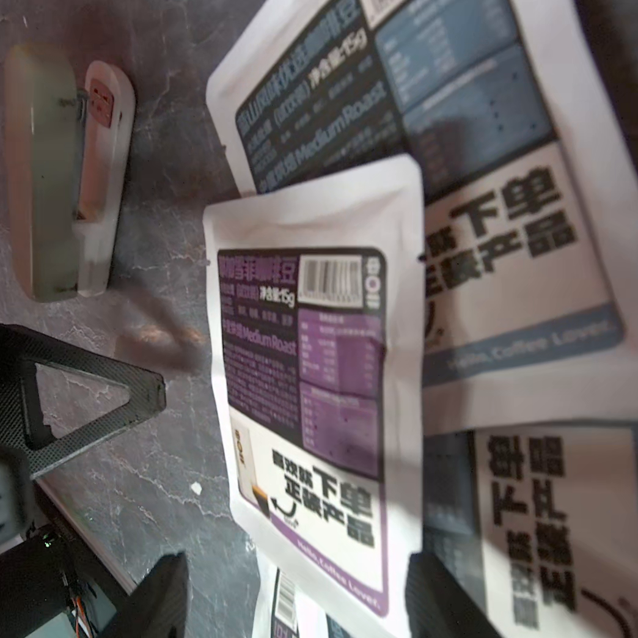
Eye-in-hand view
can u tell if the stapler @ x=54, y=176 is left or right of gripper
Left!
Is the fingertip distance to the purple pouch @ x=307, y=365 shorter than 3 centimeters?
No.
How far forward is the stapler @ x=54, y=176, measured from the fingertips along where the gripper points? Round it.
0.12 meters.
